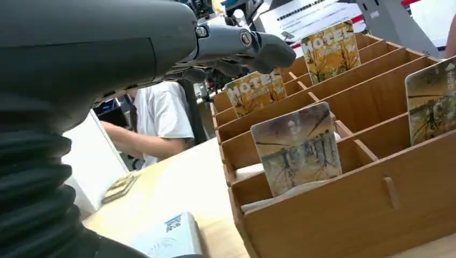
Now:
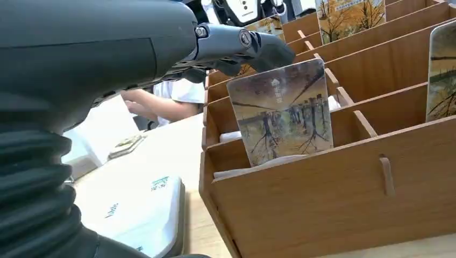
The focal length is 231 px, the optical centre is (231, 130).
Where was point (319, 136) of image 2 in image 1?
[329, 164]
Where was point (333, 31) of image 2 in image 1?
[319, 72]
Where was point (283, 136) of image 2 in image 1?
[300, 167]
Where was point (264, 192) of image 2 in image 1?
[292, 218]
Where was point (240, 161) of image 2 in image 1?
[262, 193]
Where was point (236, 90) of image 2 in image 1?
[259, 132]
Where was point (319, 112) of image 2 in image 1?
[327, 144]
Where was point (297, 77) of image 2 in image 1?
[308, 118]
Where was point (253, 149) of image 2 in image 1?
[275, 181]
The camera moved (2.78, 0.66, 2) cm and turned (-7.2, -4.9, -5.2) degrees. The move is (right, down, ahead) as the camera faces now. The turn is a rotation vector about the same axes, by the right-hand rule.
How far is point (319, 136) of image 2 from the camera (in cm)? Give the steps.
Same point in image 1: (329, 164)
Lens distortion: small
Without the rotation = (329, 164) rotated by (7.2, 4.9, 5.2) degrees = (349, 145)
Disparity in x = 349 − 319 = 30 px
Pixels from centre = 349 − 231 = 118 px
Depth = (focal length × move right − pixels from centre × move ahead) ÷ disparity = (231 × 2.78 − 118 × 2) ÷ 30 = (642.18 − 236) ÷ 30 = 406.18 ÷ 30 = 13.5 cm
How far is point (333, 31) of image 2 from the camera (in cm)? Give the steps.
Same point in image 1: (319, 72)
Lens distortion: small
Without the rotation = (319, 72) rotated by (7.2, 4.9, 5.2) degrees = (353, 47)
Disparity in x = 353 − 333 = 20 px
Pixels from centre = 353 − 231 = 122 px
Depth = (focal length × move right − pixels from centre × move ahead) ÷ disparity = (231 × 2.78 − 122 × 2) ÷ 20 = (642.18 − 244) ÷ 20 = 398.18 ÷ 20 = 19.9 cm
